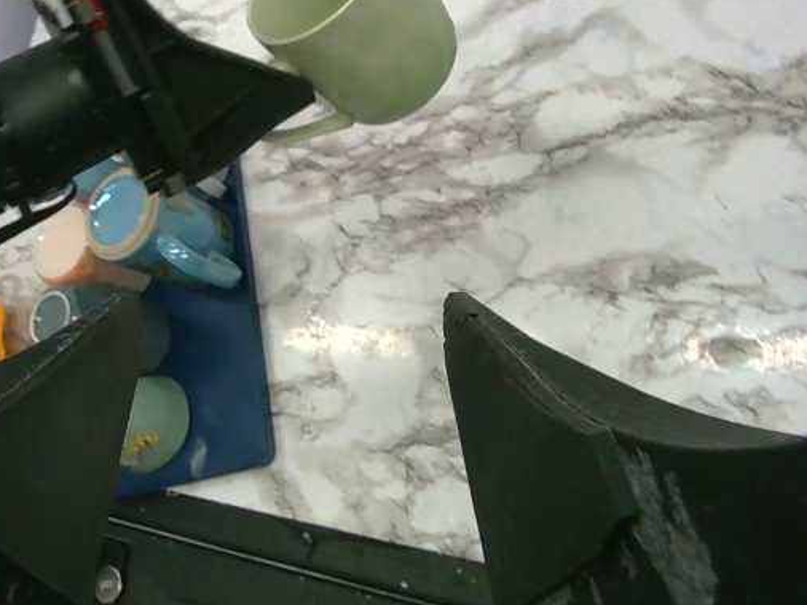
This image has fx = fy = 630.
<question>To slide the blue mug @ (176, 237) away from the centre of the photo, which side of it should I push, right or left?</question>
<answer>Right</answer>
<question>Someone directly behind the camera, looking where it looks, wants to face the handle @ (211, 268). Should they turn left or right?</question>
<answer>Left</answer>
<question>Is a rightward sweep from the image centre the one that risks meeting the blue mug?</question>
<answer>No</answer>
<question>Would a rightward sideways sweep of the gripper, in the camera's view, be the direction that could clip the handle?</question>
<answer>No</answer>
